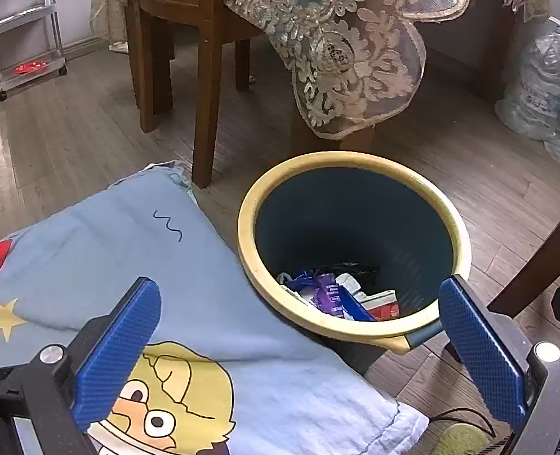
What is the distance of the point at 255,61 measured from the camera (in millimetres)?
1286

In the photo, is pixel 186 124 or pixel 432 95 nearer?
pixel 186 124

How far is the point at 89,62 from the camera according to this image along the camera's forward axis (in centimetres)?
127.0

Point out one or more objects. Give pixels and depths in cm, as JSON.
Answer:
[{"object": "dark blue trash bin", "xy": [438, 207], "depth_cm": 40.0}, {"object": "light blue cartoon-print cloth", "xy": [191, 380], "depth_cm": 27.5}]

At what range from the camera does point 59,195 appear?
28.71 inches

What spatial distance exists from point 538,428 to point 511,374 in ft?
0.066

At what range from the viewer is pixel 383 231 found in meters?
0.490

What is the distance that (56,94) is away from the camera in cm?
106.2

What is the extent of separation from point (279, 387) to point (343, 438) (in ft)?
0.230

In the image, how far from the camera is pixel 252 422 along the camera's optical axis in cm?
25.4

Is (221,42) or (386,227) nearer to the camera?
(386,227)

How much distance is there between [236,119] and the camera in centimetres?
98.4

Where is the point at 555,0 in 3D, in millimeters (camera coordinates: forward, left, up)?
(808, -1082, 855)

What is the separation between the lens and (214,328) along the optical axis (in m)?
0.305

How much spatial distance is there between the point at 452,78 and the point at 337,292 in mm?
1403

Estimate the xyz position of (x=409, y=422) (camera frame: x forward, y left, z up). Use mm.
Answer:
(262, -112, -180)

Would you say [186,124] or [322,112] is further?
[186,124]

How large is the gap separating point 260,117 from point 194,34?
0.878 m
